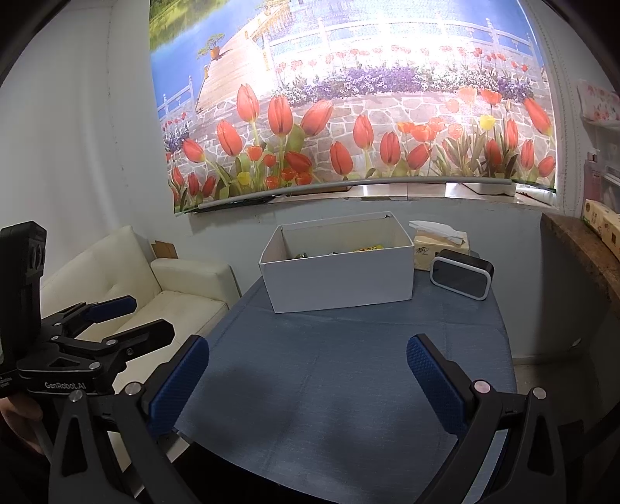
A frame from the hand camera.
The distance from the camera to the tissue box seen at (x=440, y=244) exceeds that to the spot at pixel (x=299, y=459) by 23.9 cm.
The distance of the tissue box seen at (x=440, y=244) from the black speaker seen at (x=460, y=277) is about 9.4 cm.
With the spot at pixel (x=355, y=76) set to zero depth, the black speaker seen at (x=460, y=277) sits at -7.3 cm.
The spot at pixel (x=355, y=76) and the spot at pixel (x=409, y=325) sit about 62.4 cm from each other.
